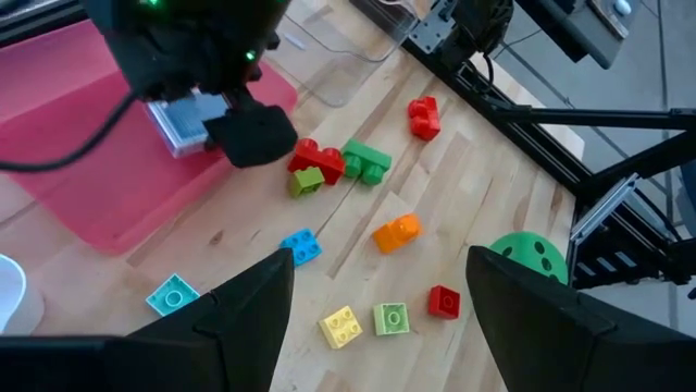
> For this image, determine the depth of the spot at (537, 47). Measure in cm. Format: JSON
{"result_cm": 282.5}
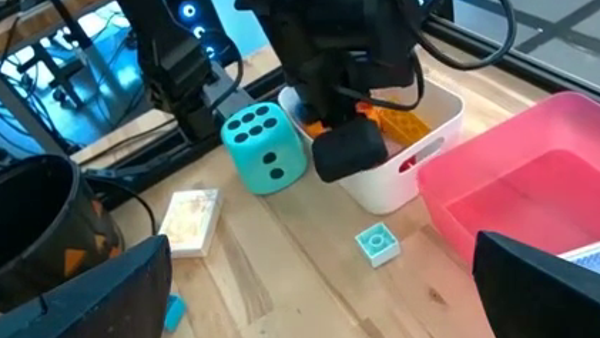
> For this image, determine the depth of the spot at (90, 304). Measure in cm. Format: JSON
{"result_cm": 7.0}
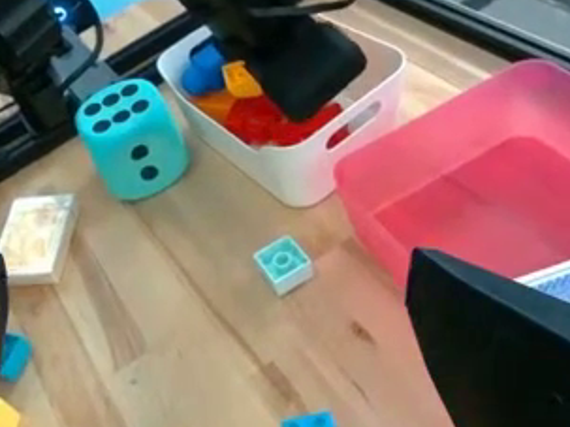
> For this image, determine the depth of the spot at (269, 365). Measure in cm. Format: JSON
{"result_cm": 44.2}
